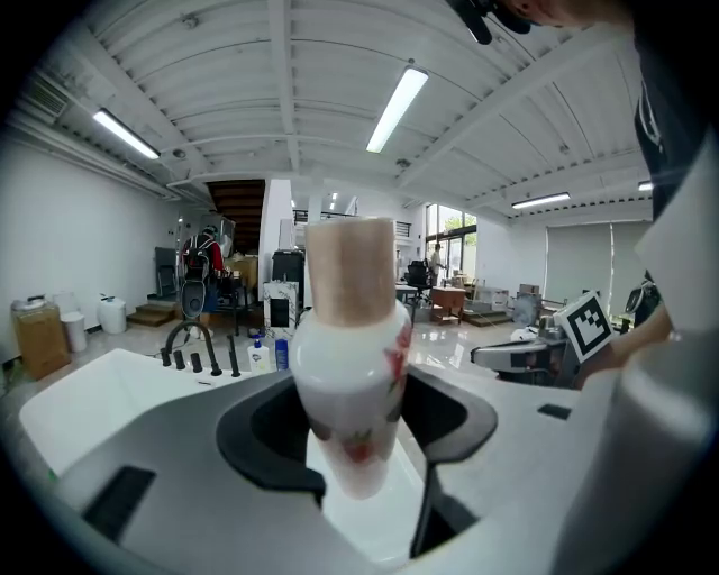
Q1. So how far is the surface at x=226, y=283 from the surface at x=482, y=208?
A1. 5.80 metres

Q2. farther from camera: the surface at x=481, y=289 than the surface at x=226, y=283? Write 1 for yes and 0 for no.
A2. 1

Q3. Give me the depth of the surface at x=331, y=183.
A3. 2.95 metres

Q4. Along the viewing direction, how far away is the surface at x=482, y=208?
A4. 3.66 metres

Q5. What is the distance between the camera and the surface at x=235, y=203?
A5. 3.03 metres

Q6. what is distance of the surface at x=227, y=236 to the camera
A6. 2.72 metres

